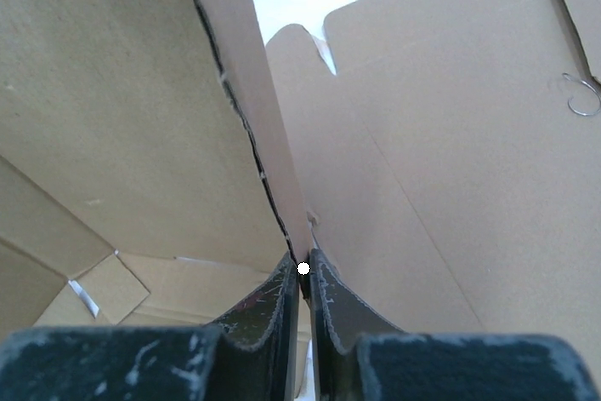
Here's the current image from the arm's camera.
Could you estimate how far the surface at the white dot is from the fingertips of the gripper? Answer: ~2.5 cm
